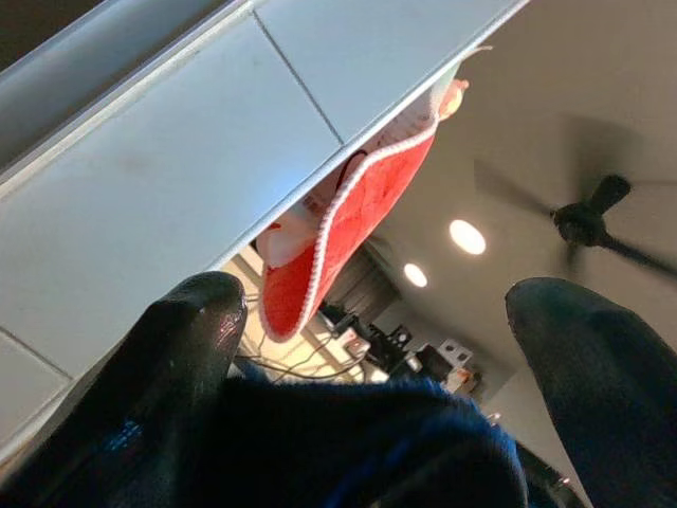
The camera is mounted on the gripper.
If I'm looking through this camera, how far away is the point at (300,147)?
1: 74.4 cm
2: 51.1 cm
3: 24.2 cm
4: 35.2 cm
4
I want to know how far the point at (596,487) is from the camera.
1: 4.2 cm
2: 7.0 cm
2
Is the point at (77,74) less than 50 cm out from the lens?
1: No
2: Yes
2
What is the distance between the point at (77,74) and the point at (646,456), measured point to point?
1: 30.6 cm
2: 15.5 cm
1
